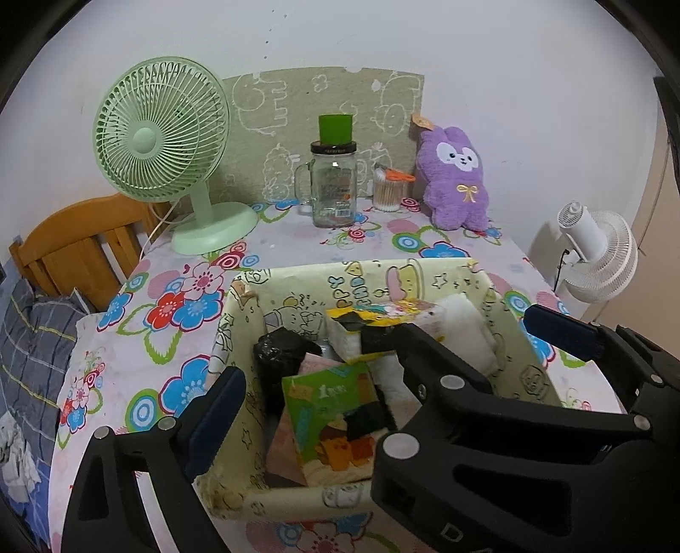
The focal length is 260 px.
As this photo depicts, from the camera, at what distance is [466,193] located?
1.309ft

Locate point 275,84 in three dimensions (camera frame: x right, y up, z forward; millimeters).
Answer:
(-125, 396, 355)

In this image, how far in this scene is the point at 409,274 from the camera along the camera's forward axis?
197 mm

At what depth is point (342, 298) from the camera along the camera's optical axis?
0.202 m

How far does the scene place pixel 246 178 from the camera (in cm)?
48.3

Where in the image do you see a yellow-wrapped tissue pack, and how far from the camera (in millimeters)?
[378, 314], 172 millimeters

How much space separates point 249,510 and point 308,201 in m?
0.519

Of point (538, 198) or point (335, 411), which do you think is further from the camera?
point (538, 198)

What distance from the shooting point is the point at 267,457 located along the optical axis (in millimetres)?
147

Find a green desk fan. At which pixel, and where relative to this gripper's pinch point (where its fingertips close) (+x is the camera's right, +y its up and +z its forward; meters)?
(162, 135), offset (-0.216, 0.228, 0.082)

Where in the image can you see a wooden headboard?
[77,246]

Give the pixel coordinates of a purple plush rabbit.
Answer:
[457, 179]

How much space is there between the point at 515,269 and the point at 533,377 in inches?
11.75

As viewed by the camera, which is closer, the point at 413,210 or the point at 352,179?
the point at 352,179

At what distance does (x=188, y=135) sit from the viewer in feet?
0.749

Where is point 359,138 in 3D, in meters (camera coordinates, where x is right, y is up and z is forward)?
(0.034, 0.314, 0.450)

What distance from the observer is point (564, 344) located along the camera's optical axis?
10.4 centimetres

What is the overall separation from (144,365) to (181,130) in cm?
27.8

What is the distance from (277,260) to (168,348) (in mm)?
192

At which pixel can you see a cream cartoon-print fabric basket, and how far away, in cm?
(297,280), 18.6 cm

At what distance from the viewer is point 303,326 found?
0.216 metres

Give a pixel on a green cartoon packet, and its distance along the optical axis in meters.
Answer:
(327, 409), 0.139 meters

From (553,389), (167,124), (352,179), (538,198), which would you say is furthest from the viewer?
(538,198)
